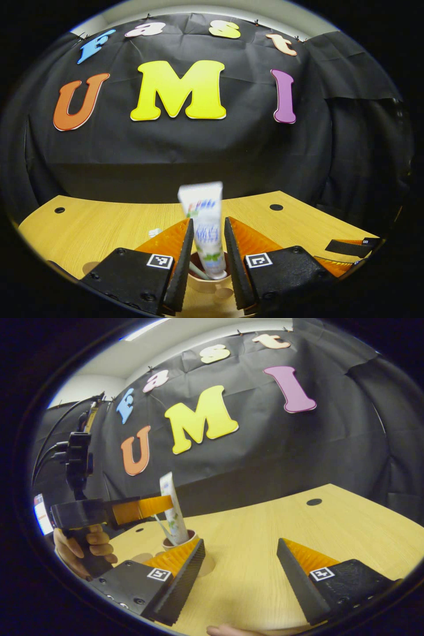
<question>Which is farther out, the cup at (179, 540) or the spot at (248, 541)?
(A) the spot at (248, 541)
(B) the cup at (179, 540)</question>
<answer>A</answer>
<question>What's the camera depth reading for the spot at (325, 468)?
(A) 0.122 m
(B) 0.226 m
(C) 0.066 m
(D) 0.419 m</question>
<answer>D</answer>
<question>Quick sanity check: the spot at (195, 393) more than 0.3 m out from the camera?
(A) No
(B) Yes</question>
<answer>B</answer>
